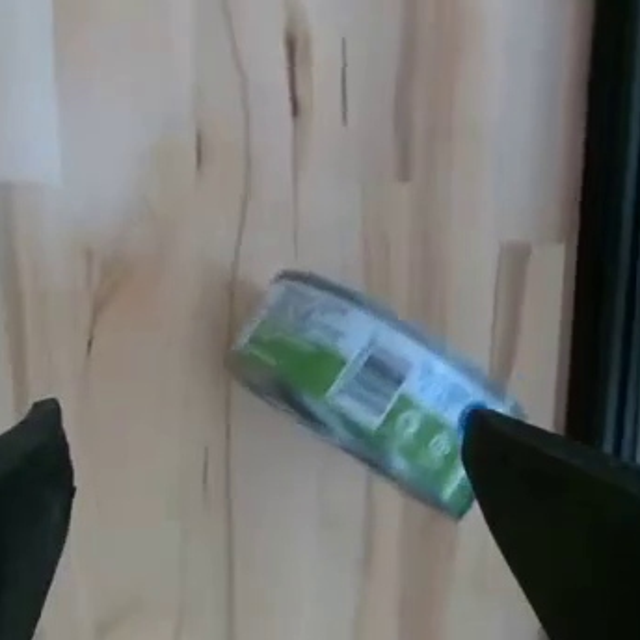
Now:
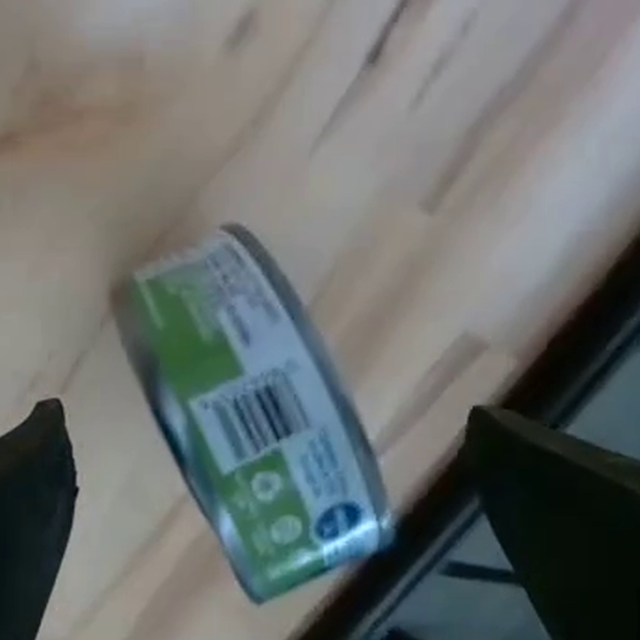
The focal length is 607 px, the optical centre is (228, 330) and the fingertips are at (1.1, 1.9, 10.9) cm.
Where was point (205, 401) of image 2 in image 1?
[335, 388]
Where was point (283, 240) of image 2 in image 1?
[319, 261]
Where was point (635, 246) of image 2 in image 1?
[590, 104]
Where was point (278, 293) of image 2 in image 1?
[340, 296]
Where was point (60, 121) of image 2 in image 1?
[122, 278]
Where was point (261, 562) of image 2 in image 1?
[435, 477]
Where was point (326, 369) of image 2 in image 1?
[401, 325]
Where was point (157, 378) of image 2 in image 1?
[293, 394]
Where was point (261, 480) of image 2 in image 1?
[404, 420]
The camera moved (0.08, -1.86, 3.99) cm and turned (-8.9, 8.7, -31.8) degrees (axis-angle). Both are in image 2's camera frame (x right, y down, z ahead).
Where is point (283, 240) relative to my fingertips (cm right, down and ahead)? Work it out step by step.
Same point in image 1: (319, 261)
Lens distortion: small
Without the rotation = (319, 261) rotated by (8.9, -8.7, 31.8) degrees = (280, 204)
Shift in y = 204 − 240 = -36 px
Pixels from centre = 204 − 330 = -126 px
Depth = (focal length × move down − pixels from centre × move ahead) ÷ shift = (607 × (-1.86) − (-126) × 3.99) ÷ (-36) = (-1129.02 − (-502.74)) ÷ (-36) = -626.28 ÷ (-36) = 17.4 cm
Right of the camera = (x − centre x) × depth ÷ focal length = (283 − 228) × 17.4 ÷ 607 = 1.6 cm
Down from the camera = (y − centre y) × depth ÷ focal length = (240 − 330) × 17.4 ÷ 607 = -2.6 cm
From the fingertips = (right, down, depth) − fingertips = (1.6, -2.6, 17.4) − (1.1, 1.9, 10.9) = (0.5, -4.5, 6.5) cm
Would closing now pinch that exact spot? no
